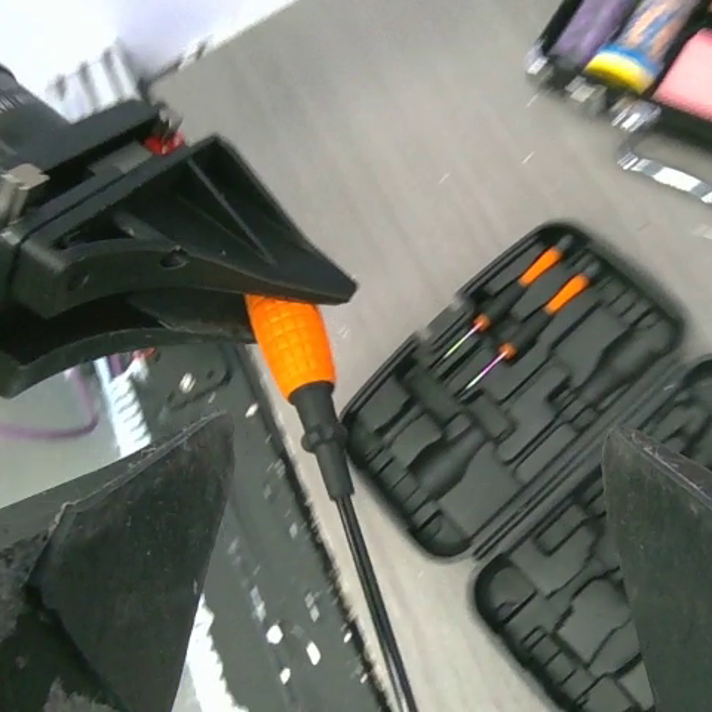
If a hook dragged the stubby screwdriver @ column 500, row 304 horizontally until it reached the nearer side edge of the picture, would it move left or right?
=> Right.
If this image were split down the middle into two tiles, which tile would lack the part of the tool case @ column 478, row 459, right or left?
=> Left.
